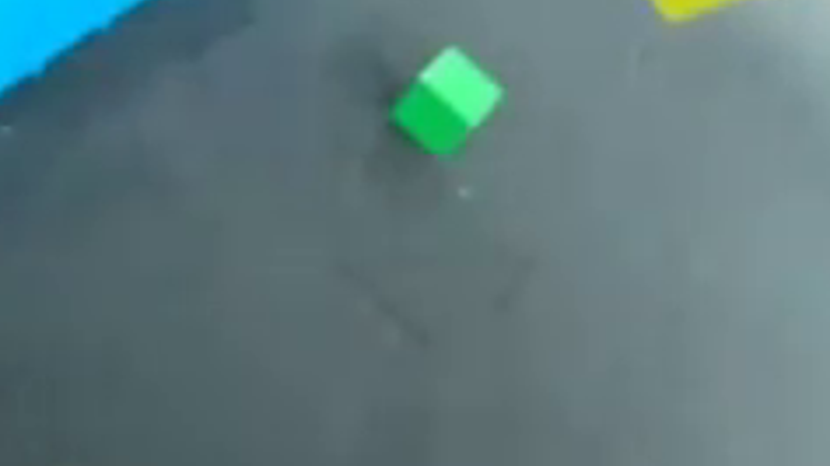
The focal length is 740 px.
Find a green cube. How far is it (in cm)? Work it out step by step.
Pixel: (453, 96)
Edge pixels: (414, 141), (478, 67)
Span in the image = sqrt((478 - 414)**2 + (141 - 67)**2) = 98 px
Actual span ~ 4.2 cm
Distance = focal length * actual span / span in the image = 740 * 4.2 / 98 = 31.7 cm
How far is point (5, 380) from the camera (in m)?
0.21
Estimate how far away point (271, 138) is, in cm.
28.7
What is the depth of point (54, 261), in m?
0.23
